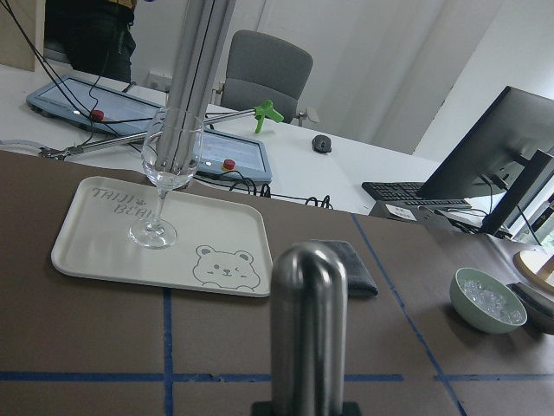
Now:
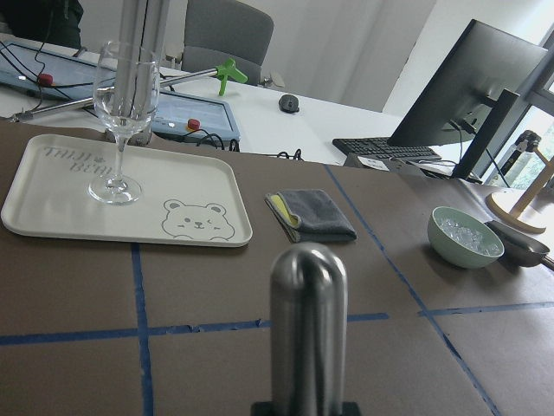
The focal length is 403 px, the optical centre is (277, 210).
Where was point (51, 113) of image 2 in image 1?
[100, 148]
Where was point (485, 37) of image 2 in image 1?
[519, 101]
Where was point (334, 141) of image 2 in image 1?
[364, 185]
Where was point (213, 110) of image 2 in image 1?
[248, 149]
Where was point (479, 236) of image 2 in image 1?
[503, 300]
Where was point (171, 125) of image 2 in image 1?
[208, 164]
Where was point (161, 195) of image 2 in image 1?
[194, 240]
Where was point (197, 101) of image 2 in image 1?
[234, 140]
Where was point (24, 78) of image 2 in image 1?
[78, 113]
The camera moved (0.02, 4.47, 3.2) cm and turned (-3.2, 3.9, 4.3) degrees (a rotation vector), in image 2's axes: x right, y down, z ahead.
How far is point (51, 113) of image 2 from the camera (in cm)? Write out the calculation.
Match in image 1: (100, 148)
Lens distortion: small
With the camera's turn undone = (100, 148) rotated by (3.2, -3.9, -4.3) degrees = (59, 137)
Parallax in y = 137 − 113 = 24 px
Pixels from centre = 137 − 210 = -73 px
Depth = (focal length × move down − pixels from centre × move ahead) / parallax = (403 × 4.47 − (-73) × 3.2) / 24 = (1801.41 − (-233.6)) / 24 = 2035.01 / 24 = 84.8 cm
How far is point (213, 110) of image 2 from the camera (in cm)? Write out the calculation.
Match in image 1: (248, 149)
Lens distortion: small
With the camera's turn undone = (248, 149) rotated by (3.2, -3.9, -4.3) degrees = (214, 129)
Parallax in y = 129 − 110 = 19 px
Pixels from centre = 129 − 210 = -81 px
Depth = (focal length × move down − pixels from centre × move ahead) / parallax = (403 × 4.47 − (-81) × 3.2) / 19 = (1801.41 − (-259.2)) / 19 = 2060.61 / 19 = 108.5 cm
